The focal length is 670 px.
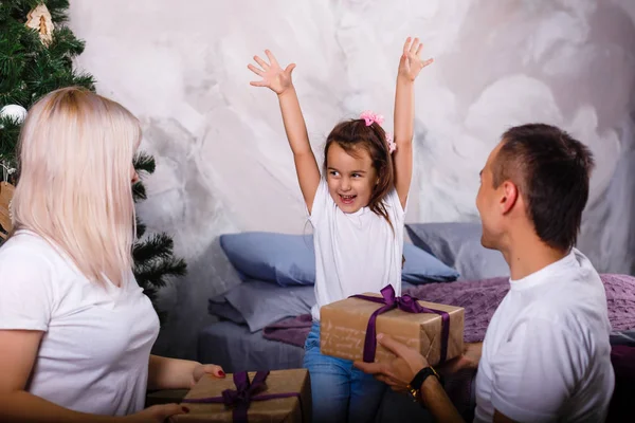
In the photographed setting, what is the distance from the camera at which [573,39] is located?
14.0ft

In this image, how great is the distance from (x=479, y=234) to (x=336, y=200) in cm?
180

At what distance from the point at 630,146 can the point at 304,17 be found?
247 centimetres

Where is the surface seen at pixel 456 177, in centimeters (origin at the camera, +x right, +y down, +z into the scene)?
(83, -20, 398)

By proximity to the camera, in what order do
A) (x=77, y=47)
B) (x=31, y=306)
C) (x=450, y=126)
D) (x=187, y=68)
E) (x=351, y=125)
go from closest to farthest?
(x=31, y=306), (x=351, y=125), (x=77, y=47), (x=187, y=68), (x=450, y=126)

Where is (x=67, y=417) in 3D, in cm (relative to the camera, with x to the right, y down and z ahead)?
(-45, 37, 119)

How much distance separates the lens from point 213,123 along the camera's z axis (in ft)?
11.1

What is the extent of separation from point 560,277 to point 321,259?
37.7 inches

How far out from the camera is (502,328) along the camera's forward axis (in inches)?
47.6

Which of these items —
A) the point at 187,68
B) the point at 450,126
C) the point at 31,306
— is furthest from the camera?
the point at 450,126

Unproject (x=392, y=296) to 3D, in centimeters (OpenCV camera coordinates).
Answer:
(17, 20, 155)

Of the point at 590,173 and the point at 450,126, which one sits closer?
the point at 590,173

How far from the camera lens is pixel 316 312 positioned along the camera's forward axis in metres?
2.02

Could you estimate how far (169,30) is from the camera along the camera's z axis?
3.26m

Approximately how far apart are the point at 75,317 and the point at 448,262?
250cm

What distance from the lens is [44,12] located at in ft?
8.70

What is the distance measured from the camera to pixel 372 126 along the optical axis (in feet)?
6.79

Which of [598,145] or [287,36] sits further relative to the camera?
[598,145]

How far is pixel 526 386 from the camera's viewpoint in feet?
3.61

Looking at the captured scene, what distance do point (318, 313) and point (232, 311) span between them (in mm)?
1015

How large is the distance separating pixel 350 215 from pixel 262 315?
937mm

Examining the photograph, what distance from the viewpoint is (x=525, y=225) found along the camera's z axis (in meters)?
1.21

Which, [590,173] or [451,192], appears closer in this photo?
[590,173]
